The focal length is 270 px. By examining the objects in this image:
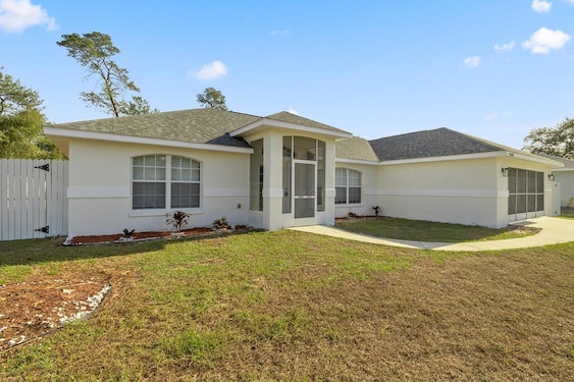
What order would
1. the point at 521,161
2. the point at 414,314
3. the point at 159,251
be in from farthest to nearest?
the point at 521,161, the point at 159,251, the point at 414,314

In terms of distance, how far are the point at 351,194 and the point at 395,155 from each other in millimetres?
3488

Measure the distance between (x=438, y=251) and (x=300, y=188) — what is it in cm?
529

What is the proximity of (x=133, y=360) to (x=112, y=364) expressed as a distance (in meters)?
0.17

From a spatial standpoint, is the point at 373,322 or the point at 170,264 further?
the point at 170,264

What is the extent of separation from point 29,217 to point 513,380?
1195cm

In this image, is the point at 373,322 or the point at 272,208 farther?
the point at 272,208

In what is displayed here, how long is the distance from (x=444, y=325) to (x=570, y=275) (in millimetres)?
4311

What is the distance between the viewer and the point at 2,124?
2306 centimetres

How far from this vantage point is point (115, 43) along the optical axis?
25.6m

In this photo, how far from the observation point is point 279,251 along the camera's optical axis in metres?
6.87

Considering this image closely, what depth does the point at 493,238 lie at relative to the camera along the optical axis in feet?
28.7

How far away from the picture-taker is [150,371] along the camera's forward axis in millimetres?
2629

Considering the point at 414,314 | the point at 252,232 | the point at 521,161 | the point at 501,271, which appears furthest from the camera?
the point at 521,161

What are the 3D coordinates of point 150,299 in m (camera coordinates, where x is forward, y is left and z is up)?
(4.10, 2.03, -1.63)

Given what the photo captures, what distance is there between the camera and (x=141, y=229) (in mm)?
9352

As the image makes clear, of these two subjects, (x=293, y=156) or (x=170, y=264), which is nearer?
(x=170, y=264)

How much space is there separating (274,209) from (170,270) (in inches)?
190

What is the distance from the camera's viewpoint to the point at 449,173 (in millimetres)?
12547

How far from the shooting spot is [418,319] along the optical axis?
356 cm

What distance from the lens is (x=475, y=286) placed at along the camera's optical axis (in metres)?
4.67

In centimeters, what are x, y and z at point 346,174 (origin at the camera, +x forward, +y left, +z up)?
(1488, -337, 91)

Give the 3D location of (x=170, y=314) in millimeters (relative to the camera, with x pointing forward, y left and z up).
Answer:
(3672, 1550, -1660)
